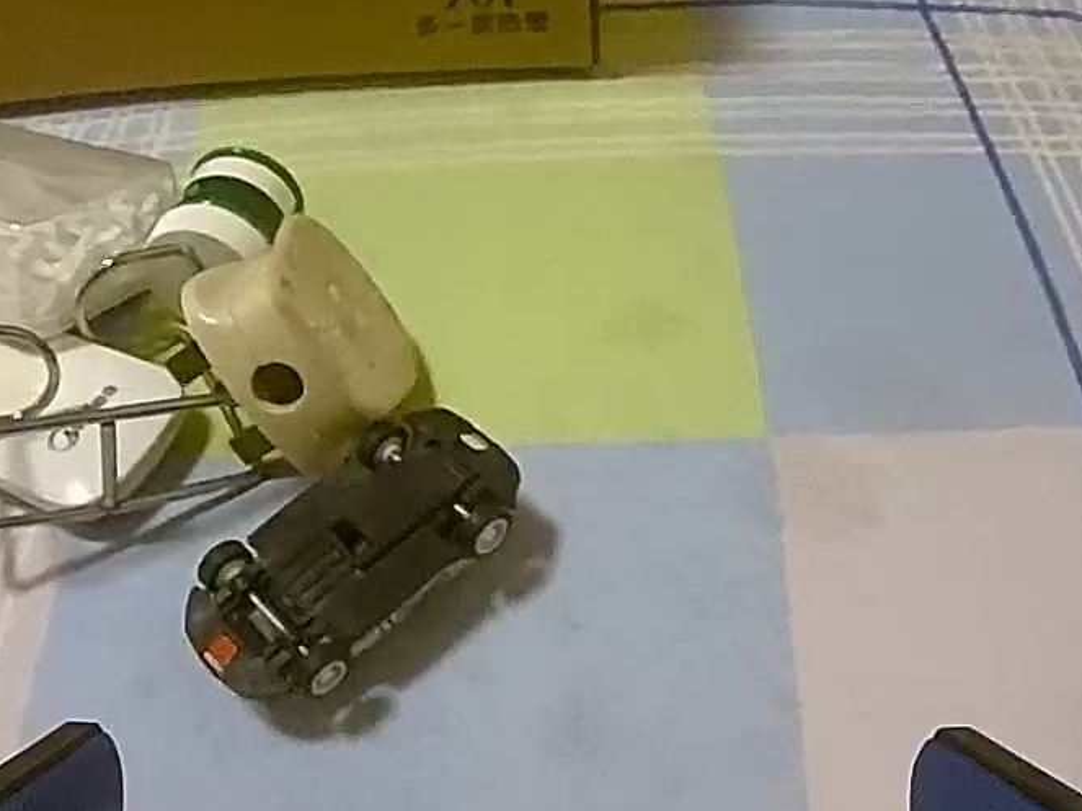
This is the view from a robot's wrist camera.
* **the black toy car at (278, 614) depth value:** 21 centimetres.
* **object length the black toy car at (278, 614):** 7 centimetres.
